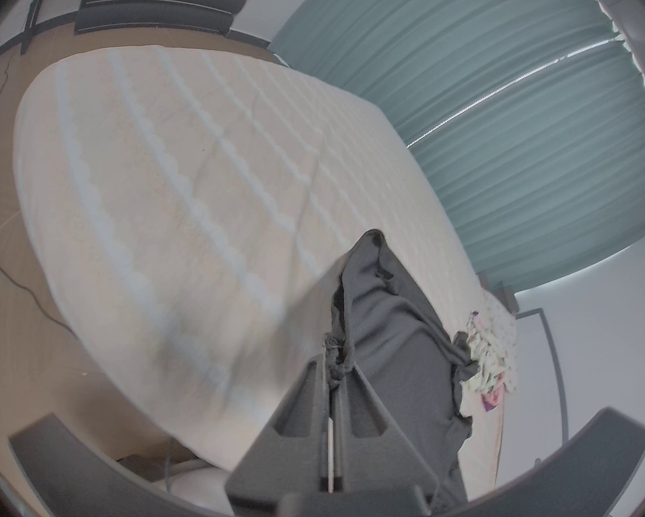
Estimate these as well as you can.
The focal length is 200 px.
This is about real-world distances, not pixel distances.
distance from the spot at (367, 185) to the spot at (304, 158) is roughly 17 cm
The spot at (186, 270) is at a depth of 14 cm.
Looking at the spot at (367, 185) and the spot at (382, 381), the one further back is the spot at (367, 185).
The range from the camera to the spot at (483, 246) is 145 cm.
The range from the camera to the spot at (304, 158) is 30 cm.
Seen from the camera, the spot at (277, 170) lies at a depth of 25 cm.
